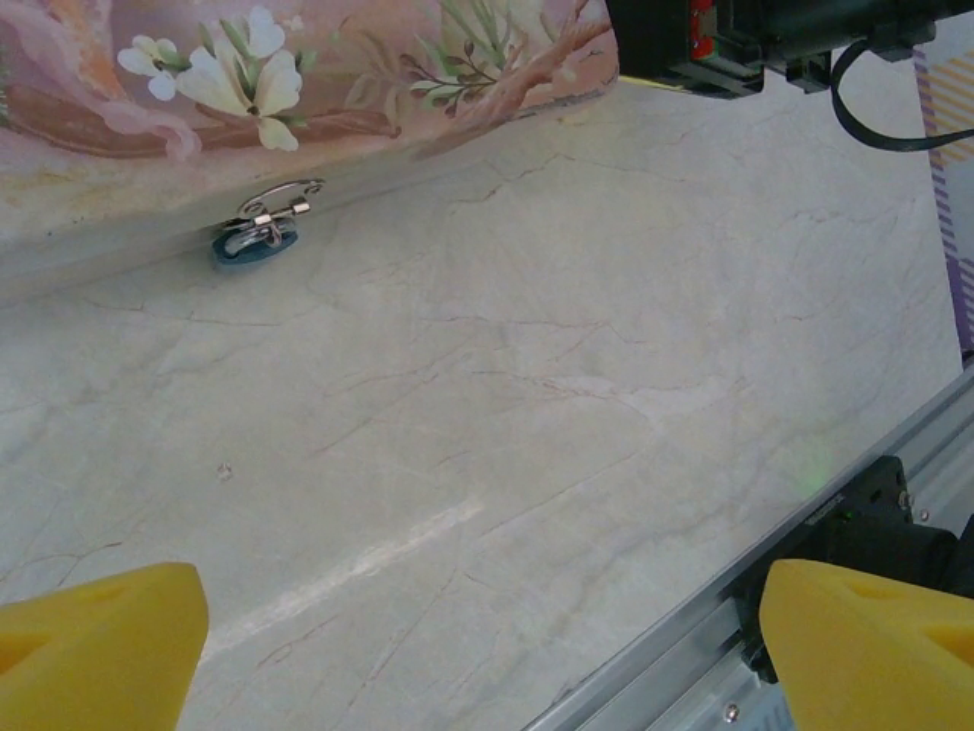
The gap between the jaw tips and the pink tin seen at (305, 61) is about 4.9 inches.
Seen from the wrist camera, the rail seen at (716, 648) sits off the gripper axis vertically, at 8.7 inches down.
In this image, the rail seen at (716, 648) sits on the gripper's right.
The forward distance from the fingertips along the gripper's pointing direction to the rail seen at (716, 648) is 6.6 inches.
